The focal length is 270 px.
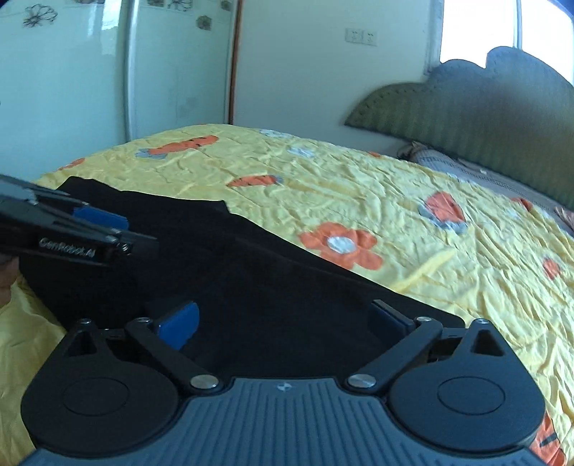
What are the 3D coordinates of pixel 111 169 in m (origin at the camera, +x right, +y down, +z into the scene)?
(-0.347, -0.143, 0.442)

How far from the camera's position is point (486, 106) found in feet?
3.221

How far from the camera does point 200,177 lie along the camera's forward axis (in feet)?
1.433

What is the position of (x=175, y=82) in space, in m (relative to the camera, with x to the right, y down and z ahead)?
(-0.529, -0.766, 1.059)

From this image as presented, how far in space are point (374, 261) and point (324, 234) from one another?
0.235 feet

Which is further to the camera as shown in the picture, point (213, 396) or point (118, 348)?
point (118, 348)

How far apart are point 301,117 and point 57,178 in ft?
4.454

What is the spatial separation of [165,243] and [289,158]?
1.283ft

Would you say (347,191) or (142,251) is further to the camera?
(347,191)

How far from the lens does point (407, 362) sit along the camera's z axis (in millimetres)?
63

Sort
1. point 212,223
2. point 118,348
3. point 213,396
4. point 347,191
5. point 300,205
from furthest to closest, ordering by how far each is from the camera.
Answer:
point 347,191 > point 300,205 > point 212,223 > point 118,348 > point 213,396

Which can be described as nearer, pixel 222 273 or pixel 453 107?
pixel 222 273

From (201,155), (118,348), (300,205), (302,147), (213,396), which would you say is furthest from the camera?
(302,147)

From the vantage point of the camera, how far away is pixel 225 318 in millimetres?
197

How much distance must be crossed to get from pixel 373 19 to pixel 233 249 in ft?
5.010

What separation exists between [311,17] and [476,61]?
96.9cm

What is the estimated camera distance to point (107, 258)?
13.9 centimetres

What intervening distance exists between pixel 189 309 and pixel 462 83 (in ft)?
5.115

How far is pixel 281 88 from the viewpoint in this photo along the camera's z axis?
4.654 ft

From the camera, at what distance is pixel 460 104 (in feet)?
3.430

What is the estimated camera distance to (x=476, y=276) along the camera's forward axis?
0.275 metres

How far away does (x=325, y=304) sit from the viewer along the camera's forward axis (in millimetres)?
221

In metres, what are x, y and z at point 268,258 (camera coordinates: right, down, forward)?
(-0.015, 0.018, 0.260)
